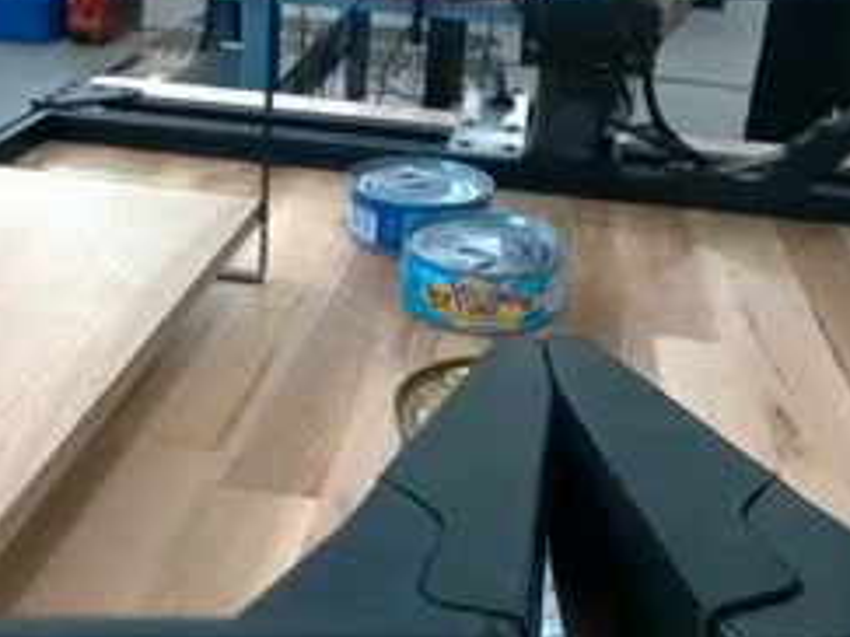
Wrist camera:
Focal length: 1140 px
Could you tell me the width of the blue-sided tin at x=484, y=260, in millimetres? 80 mm
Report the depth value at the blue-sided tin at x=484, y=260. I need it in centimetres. 55.4 cm
